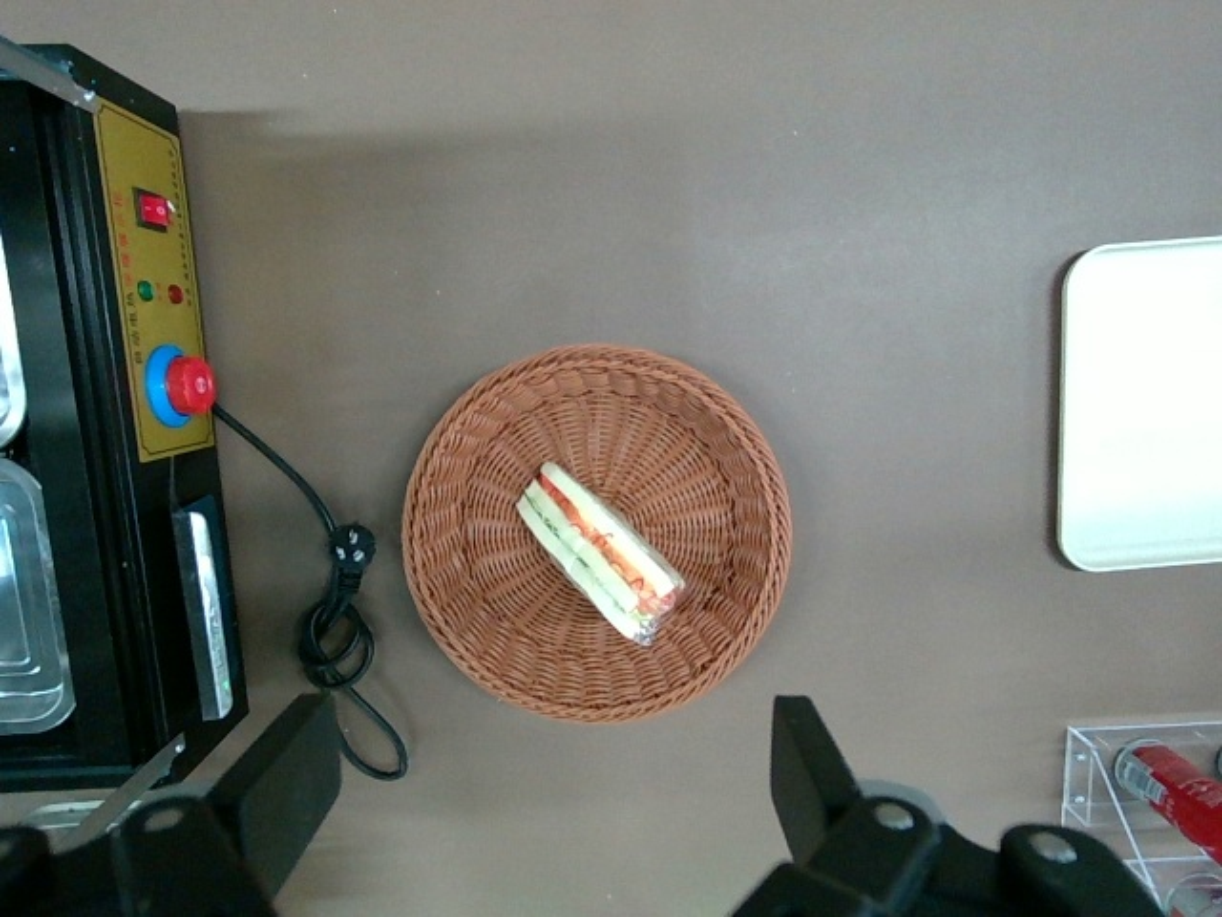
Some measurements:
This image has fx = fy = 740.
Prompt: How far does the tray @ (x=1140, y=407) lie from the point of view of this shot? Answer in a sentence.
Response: The camera is 60.0 cm from the tray @ (x=1140, y=407).

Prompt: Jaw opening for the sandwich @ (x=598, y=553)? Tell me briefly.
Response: Maybe 5.5 cm.

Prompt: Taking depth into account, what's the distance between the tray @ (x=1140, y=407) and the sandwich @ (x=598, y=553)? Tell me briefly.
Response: Just about 46.1 cm.

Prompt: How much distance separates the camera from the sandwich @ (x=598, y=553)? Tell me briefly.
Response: 51.8 cm from the camera.

